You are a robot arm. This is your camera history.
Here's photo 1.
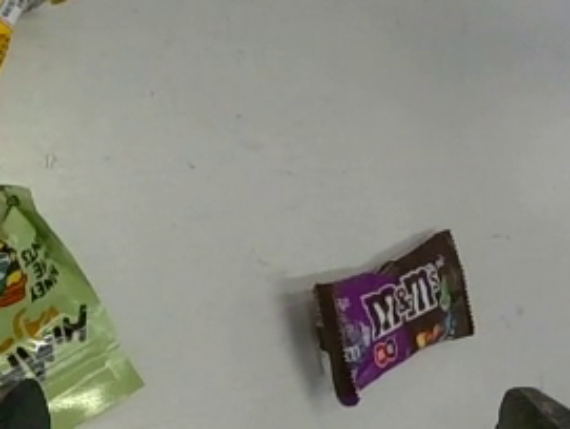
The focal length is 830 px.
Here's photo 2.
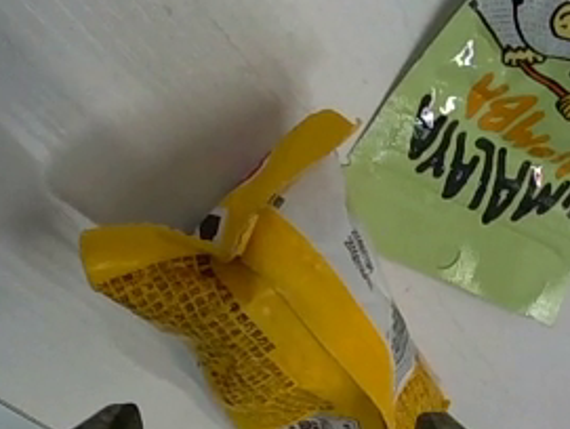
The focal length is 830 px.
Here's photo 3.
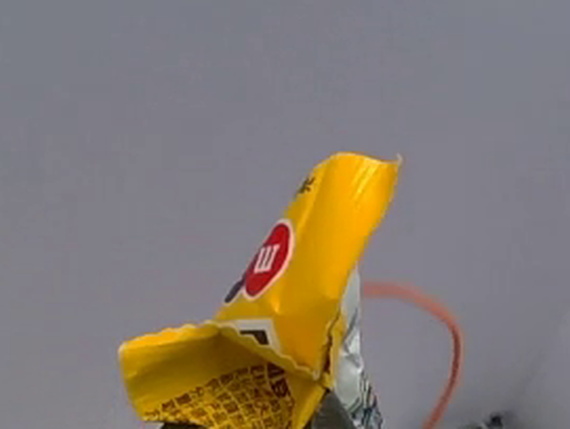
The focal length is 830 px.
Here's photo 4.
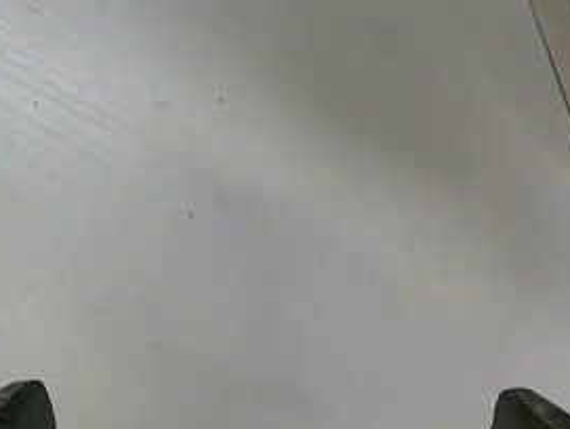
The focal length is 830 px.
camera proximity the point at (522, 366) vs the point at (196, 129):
the point at (196, 129)
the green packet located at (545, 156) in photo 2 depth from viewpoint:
0.202 m
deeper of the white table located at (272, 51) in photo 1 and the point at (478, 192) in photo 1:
the point at (478, 192) in photo 1
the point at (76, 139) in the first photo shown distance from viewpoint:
0.328 m
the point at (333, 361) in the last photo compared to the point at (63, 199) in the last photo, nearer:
the point at (63, 199) in the last photo
